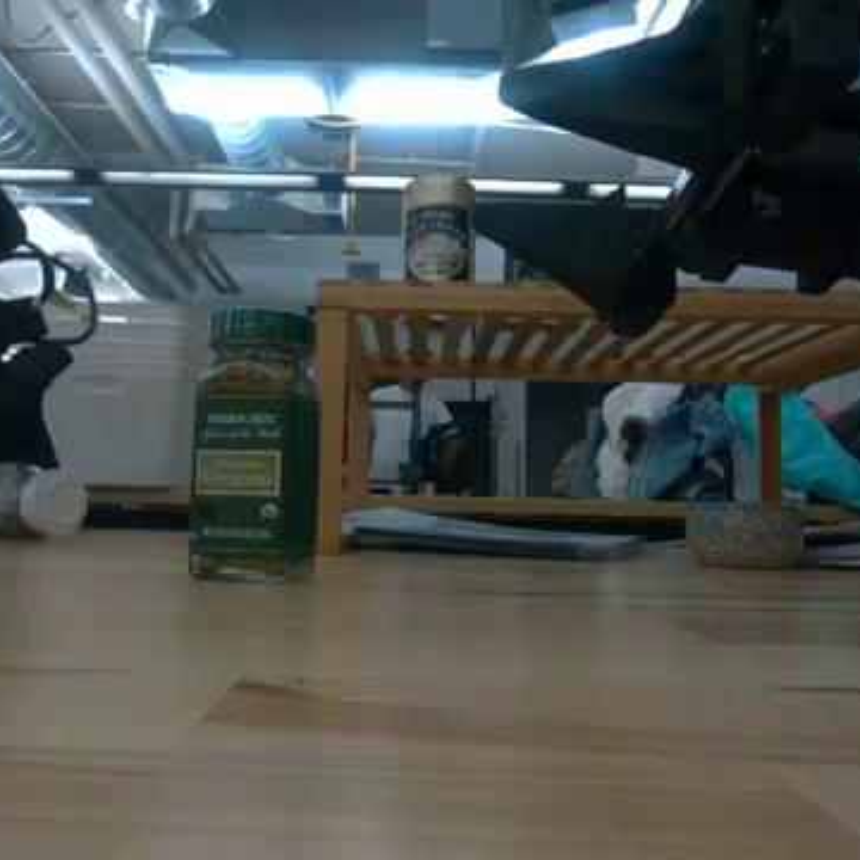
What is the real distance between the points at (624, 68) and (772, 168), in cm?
5.9
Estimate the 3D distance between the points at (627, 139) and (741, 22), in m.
0.045
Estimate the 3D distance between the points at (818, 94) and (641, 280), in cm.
16.4
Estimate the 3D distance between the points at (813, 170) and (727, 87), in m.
0.071
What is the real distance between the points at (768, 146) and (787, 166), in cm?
1.2
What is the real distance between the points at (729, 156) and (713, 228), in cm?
4.7
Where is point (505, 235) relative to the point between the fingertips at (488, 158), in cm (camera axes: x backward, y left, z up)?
-3.5, -1.1, -2.2
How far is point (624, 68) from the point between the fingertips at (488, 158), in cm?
6.6
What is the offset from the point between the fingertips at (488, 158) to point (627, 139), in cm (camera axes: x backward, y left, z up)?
5.4, -3.9, -1.2
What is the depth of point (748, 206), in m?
0.280
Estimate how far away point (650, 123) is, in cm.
24.7
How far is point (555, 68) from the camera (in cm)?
26.5
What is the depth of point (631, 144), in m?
0.257
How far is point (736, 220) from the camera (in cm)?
28.9
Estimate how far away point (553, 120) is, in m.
0.265
